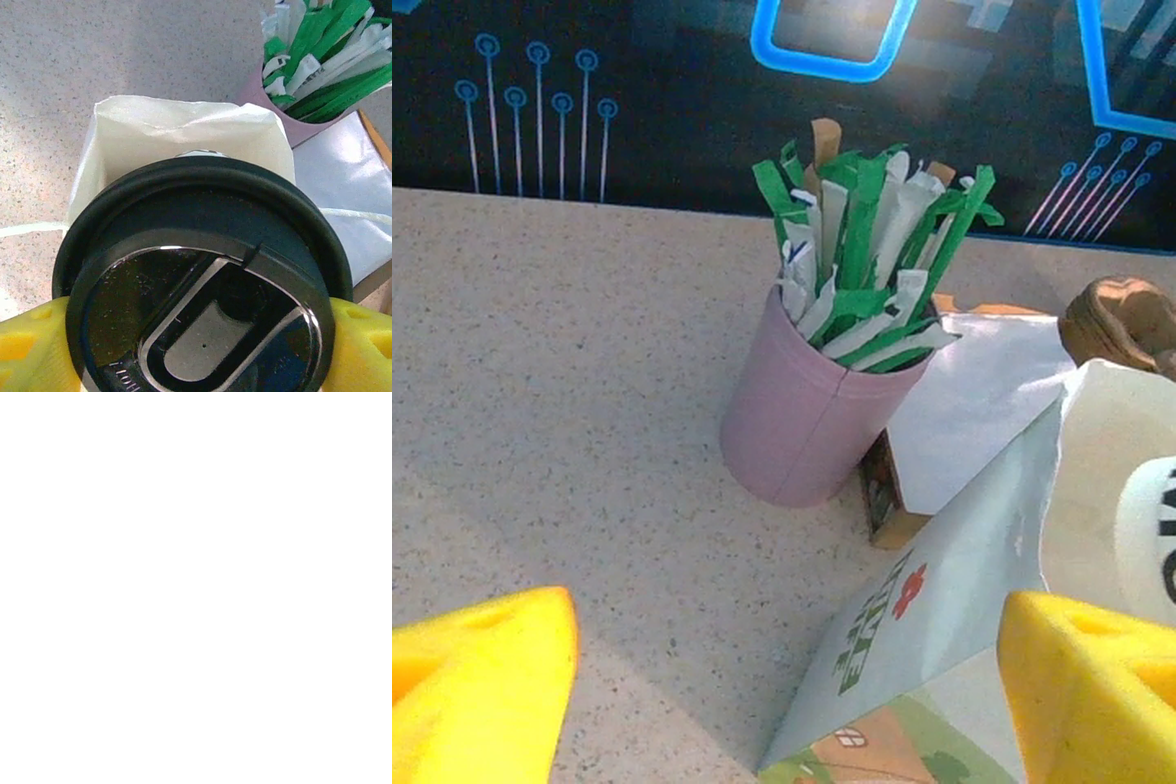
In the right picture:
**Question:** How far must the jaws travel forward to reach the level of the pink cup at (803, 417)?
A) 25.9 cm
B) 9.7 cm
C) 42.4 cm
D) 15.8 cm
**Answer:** A) 25.9 cm

